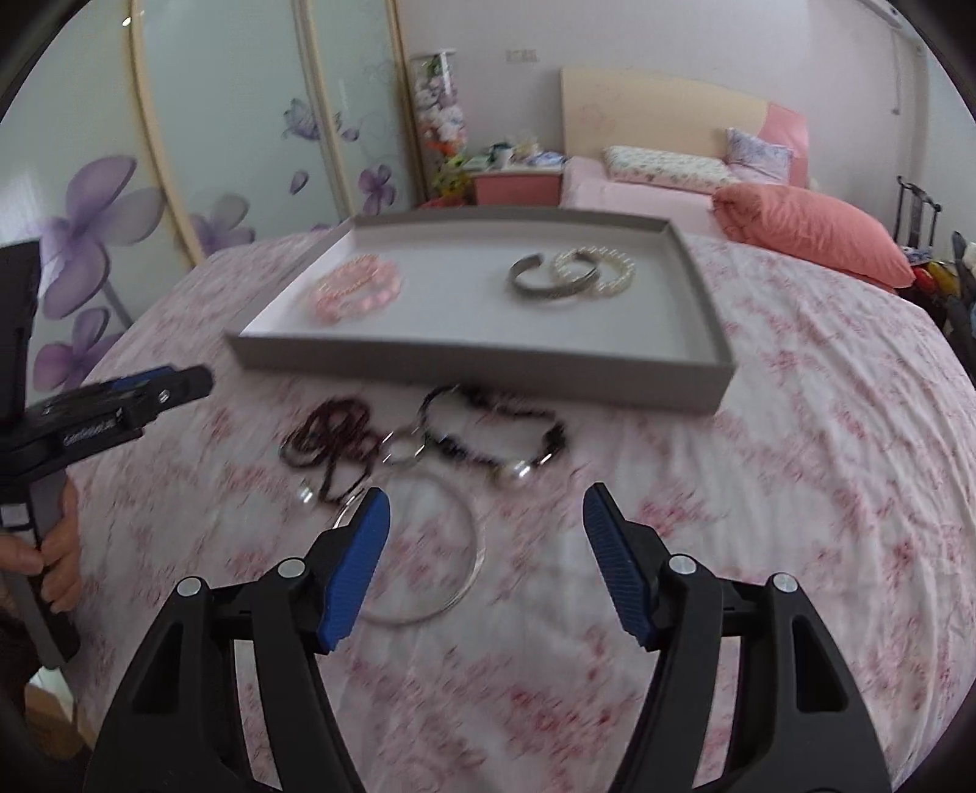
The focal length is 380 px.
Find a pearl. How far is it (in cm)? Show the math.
Pixel: (510, 474)
Opposite edges: (492, 474), (529, 474)
Apparent size = 529 - 492 = 37 px
Actual size: about 1.6 cm
Depth = focal length * actual size / apparent size = 380 * 1.6 / 37 = 16.4 cm
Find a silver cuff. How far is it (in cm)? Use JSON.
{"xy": [560, 290], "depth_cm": 24.8}
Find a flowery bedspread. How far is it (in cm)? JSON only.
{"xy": [543, 662], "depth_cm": 10.9}
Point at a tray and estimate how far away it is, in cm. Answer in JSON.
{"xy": [652, 345], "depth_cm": 21.6}
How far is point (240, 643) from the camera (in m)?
0.11
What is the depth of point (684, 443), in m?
0.17
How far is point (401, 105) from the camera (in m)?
1.62
